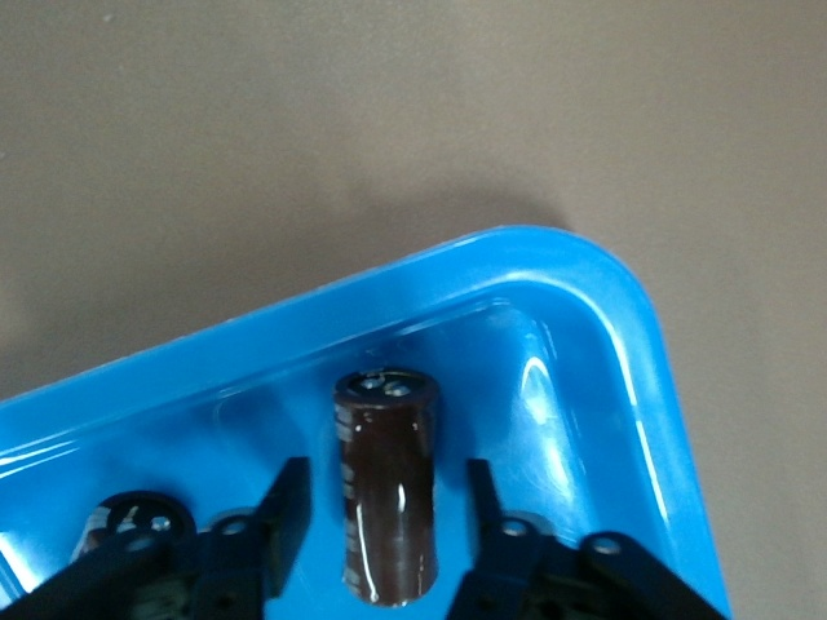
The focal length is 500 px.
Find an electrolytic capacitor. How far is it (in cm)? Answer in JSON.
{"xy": [385, 485], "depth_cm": 12.8}
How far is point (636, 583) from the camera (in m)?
0.096
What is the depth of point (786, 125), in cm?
14.1
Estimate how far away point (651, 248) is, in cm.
14.8
